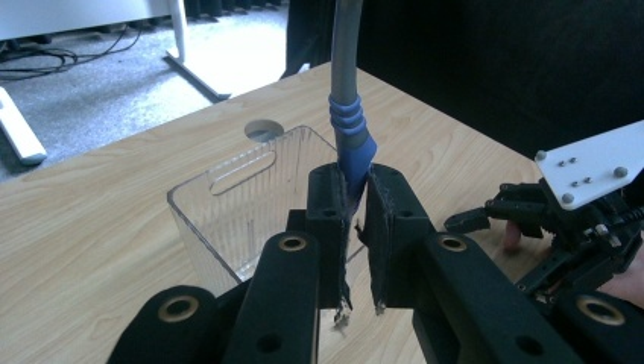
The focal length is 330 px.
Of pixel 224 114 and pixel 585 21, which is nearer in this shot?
pixel 224 114

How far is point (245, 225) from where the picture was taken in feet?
0.825

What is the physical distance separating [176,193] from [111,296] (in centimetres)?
13.1

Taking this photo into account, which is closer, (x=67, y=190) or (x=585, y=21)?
(x=67, y=190)

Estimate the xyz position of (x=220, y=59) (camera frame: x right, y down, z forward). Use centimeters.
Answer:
(-53.4, -64.8, 173.5)

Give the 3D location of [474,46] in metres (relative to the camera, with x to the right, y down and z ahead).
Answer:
(0.543, -0.485, 1.166)

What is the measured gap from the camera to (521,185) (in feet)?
1.011

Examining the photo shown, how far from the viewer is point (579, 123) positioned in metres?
1.031

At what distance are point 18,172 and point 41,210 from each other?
1.056 meters

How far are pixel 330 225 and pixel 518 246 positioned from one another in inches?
13.39

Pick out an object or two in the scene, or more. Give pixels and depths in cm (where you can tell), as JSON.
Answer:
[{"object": "clear plastic bin", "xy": [234, 193]}, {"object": "spoon", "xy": [345, 99], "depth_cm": 9.1}]

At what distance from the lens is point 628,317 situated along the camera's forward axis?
0.178 ft

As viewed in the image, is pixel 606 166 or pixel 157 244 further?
pixel 157 244

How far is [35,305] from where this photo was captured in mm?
237

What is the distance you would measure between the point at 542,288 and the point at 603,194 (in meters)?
0.085

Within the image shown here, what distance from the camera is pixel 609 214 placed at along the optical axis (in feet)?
0.723

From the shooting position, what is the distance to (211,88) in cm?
147.9

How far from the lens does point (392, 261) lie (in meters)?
0.080
